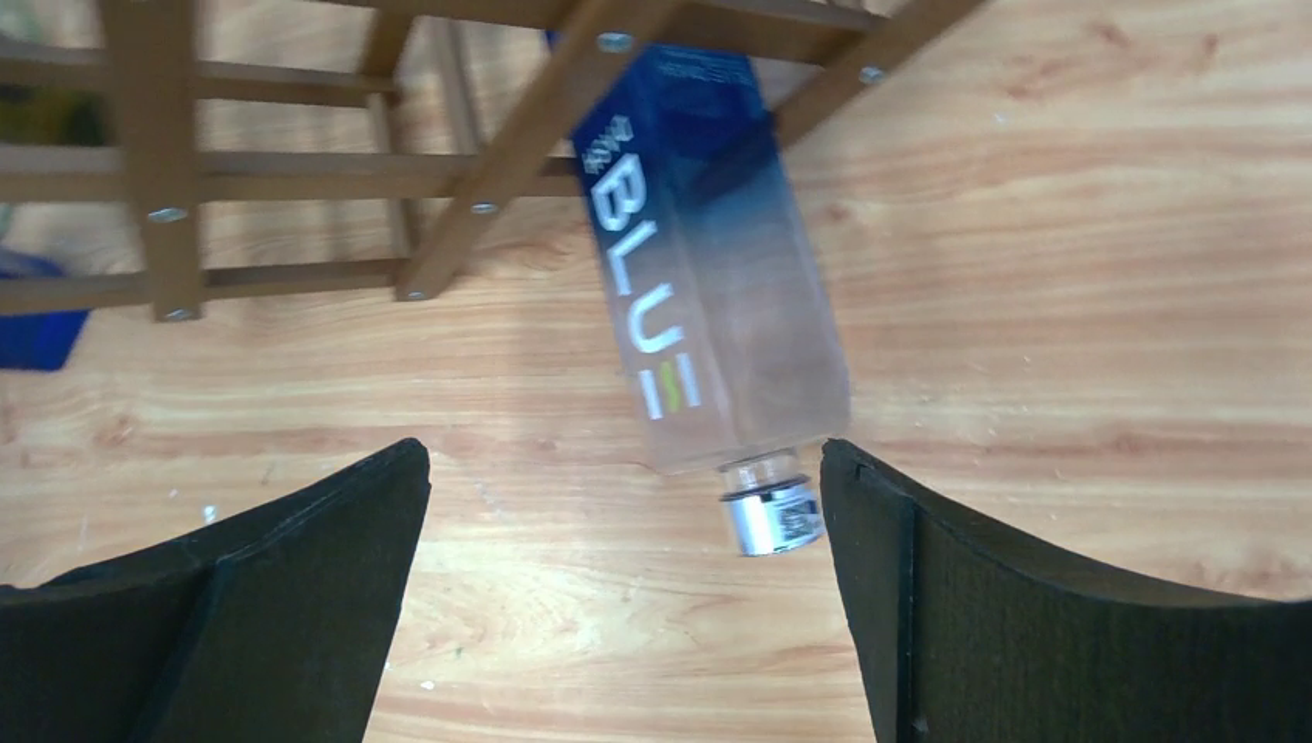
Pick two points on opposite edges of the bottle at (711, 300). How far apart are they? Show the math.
True span ~ 7.8 cm
Edge pixels: (615, 327), (818, 271)
Apparent span = sqrt((818 - 615)**2 + (327 - 271)**2) = 211 px
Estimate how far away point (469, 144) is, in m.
0.26
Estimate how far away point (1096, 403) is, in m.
0.29
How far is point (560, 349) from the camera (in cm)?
34.3
